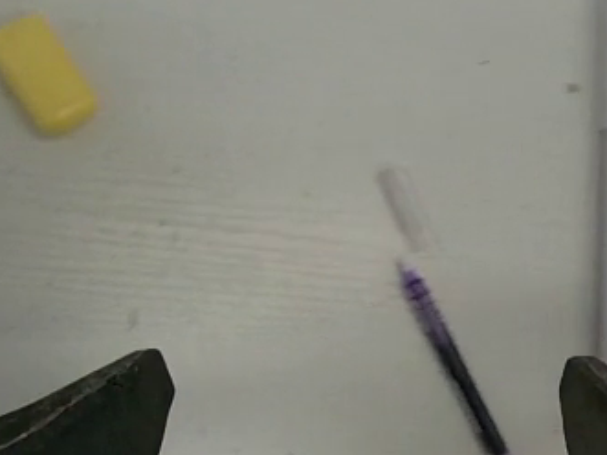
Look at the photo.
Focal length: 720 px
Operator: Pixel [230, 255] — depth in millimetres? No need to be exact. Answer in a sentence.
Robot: It's roughly 314 mm from the lens.
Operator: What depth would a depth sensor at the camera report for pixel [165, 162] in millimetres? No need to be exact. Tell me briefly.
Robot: About 309 mm.
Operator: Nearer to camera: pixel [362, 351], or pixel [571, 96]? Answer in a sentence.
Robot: It's pixel [362, 351].
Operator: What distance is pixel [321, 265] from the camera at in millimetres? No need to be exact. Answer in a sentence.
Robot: The camera is 326 mm from pixel [321, 265].
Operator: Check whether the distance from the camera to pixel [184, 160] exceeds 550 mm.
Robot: no
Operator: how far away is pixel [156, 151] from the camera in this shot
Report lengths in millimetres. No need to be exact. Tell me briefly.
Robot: Around 309 mm.
